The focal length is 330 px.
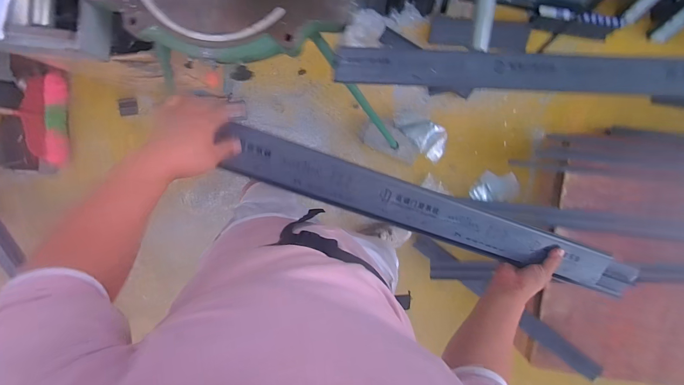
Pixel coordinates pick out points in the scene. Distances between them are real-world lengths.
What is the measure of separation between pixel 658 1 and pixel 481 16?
1122 mm

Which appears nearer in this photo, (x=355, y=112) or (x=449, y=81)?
(x=449, y=81)

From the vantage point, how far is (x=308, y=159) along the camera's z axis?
0.549 meters

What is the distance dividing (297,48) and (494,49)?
4.227 feet

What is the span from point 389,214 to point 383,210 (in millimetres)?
14

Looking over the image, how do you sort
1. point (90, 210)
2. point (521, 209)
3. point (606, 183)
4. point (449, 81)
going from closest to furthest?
point (90, 210) → point (449, 81) → point (606, 183) → point (521, 209)

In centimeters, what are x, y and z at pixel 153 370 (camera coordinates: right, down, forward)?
(-11.5, 10.9, 20.1)

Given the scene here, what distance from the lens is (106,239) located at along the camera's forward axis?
0.371 metres

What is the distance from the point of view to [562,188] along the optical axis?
4.167 ft

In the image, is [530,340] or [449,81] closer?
[449,81]

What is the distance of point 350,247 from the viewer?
1.703 ft

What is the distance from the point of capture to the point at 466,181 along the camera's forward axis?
148.3cm

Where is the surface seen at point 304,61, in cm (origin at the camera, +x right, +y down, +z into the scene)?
(-16.5, -57.9, 144.9)

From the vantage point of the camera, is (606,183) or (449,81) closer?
(449,81)

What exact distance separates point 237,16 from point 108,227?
1.805 feet

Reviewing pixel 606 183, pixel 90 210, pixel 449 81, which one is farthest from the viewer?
pixel 606 183

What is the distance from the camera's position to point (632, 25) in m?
1.301

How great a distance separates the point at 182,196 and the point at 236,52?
104.5 centimetres

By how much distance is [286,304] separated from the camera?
0.295 m

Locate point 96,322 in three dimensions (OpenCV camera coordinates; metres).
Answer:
(-0.197, 0.105, 0.264)

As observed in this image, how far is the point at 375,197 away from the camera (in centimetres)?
57.6

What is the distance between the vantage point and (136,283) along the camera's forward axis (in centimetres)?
156.8

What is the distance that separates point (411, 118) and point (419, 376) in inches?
48.03
